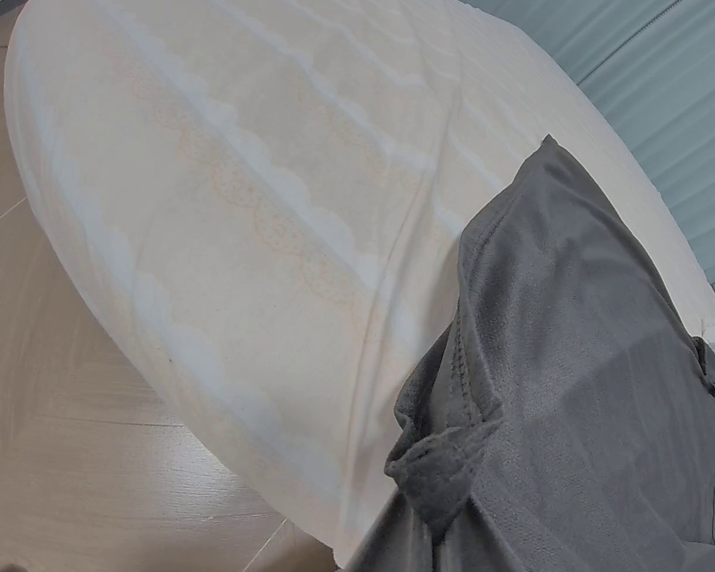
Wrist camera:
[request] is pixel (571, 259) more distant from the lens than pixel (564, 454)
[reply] Yes.
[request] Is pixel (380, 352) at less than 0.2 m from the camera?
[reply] Yes.
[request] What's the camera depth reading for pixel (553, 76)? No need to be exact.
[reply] Pixel (553, 76) is at a depth of 0.65 m.
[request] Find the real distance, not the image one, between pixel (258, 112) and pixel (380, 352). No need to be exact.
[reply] Pixel (380, 352) lies at a distance from pixel (258, 112) of about 0.14 m.
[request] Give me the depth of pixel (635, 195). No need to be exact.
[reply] The depth of pixel (635, 195) is 0.49 m.
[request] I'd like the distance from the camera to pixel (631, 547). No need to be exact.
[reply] The distance from the camera to pixel (631, 547) is 0.10 m.
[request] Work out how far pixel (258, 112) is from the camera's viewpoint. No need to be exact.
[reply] The scene depth at pixel (258, 112) is 0.16 m.
